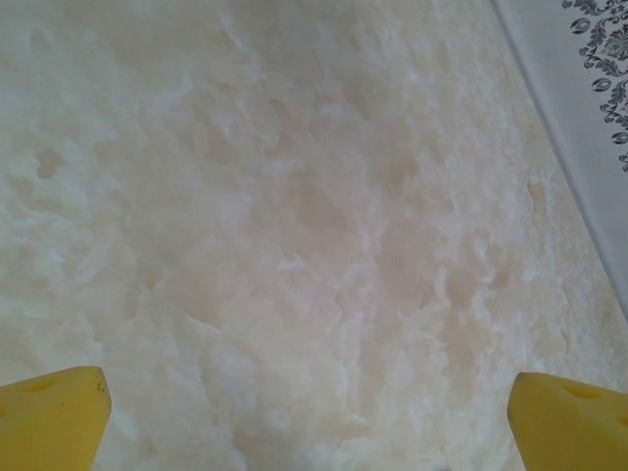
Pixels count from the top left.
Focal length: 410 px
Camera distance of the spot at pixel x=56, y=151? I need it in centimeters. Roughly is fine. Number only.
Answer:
18
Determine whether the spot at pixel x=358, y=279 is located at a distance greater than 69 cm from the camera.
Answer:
no
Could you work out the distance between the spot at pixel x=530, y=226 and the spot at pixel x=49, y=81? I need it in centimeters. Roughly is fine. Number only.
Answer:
40
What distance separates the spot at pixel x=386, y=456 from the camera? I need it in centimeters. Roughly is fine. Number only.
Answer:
28
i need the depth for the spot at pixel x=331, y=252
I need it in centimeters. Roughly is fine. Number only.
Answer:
27
